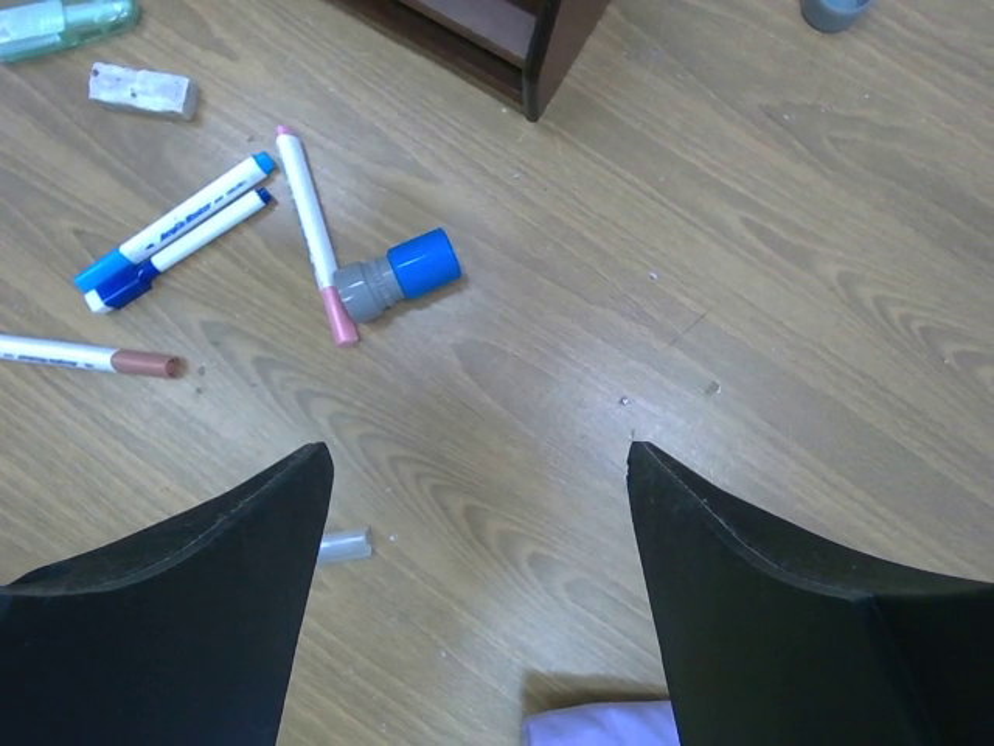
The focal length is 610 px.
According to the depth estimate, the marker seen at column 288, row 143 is 0.324 metres from the camera.
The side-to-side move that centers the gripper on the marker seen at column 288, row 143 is 0.106 metres to the left.
